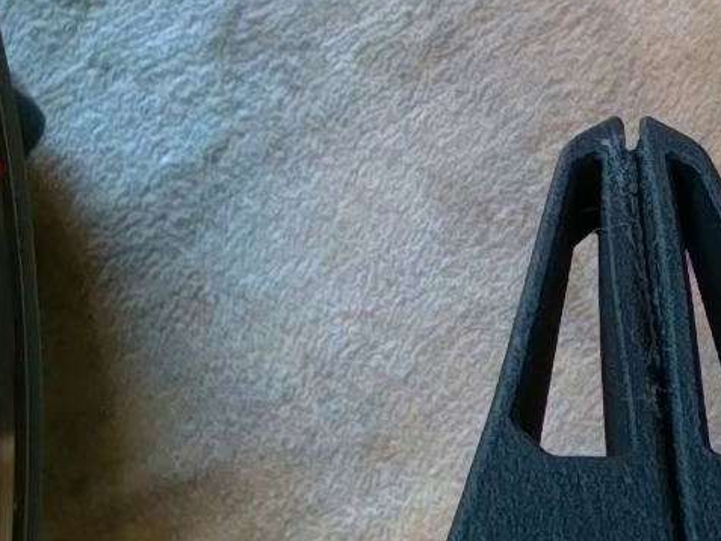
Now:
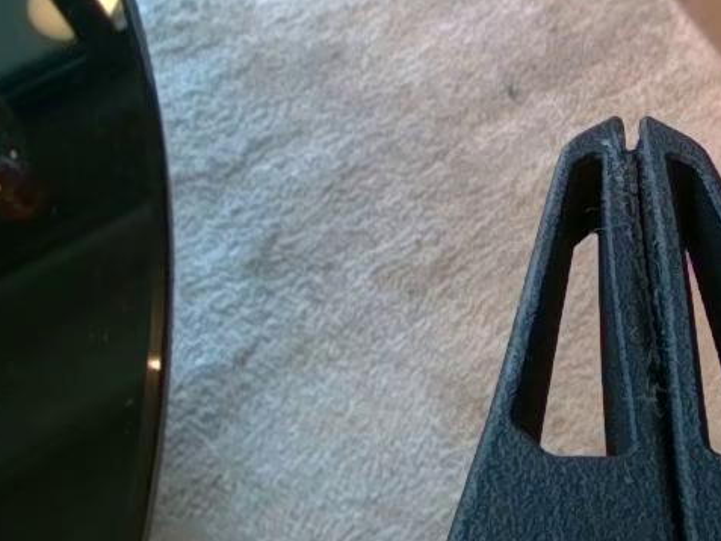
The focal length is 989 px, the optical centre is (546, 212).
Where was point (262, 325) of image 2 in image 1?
[232, 117]
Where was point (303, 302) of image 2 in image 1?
[277, 90]
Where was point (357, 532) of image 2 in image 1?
[354, 347]
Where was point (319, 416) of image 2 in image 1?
[305, 221]
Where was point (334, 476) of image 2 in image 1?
[326, 287]
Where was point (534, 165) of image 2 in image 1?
out of view
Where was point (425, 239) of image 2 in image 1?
[417, 11]
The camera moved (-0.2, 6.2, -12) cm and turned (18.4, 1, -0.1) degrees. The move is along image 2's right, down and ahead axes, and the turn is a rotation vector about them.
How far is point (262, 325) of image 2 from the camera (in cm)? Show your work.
In image 1: (232, 117)
Lens distortion: small
Corrected for the turn = (232, 117) rotated by (-18.4, -1, 0.1) degrees = (206, 439)
Disparity in y = 439 - 325 = 114 px
Pixels from centre = 439 - 212 = 227 px
Depth = (focal length * move down - pixels from centre * move ahead) / disparity = (989 * 6.2 - 227 * (-12)) / 114 = (6131.8 - (-2724)) / 114 = 8855.8 / 114 = 77.7 cm
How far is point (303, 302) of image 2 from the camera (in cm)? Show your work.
In image 1: (277, 90)
Lens distortion: small
Corrected for the turn = (277, 90) rotated by (-18.4, -1, 0.1) degrees = (255, 411)
Disparity in y = 411 - 302 = 109 px
Pixels from centre = 411 - 212 = 199 px
Depth = (focal length * move down - pixels from centre * move ahead) / disparity = (989 * 6.2 - 199 * (-12)) / 109 = (6131.8 - (-2388)) / 109 = 8519.8 / 109 = 78.2 cm
